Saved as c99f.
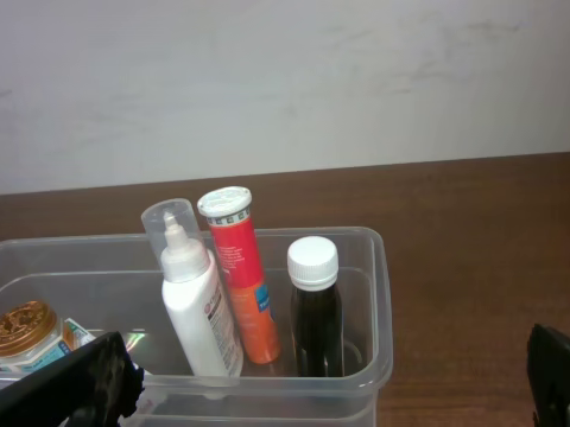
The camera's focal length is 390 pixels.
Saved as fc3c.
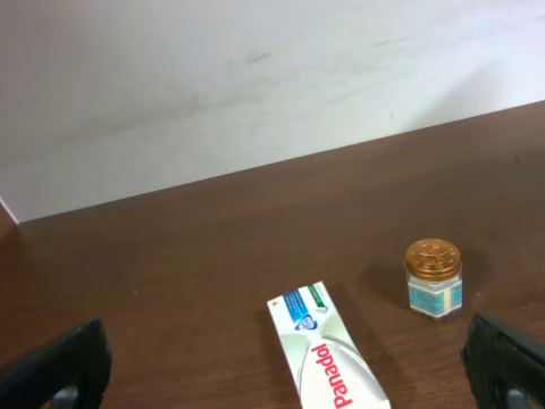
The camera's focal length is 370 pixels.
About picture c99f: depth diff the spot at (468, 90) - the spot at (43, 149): -5.9 in
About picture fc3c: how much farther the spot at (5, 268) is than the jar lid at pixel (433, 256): 11.7 in
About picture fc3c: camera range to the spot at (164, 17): 21.3 in
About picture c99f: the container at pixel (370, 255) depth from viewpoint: 9.9 in
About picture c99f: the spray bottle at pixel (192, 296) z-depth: 9.2 in
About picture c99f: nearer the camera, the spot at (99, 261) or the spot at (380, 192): The spot at (99, 261)
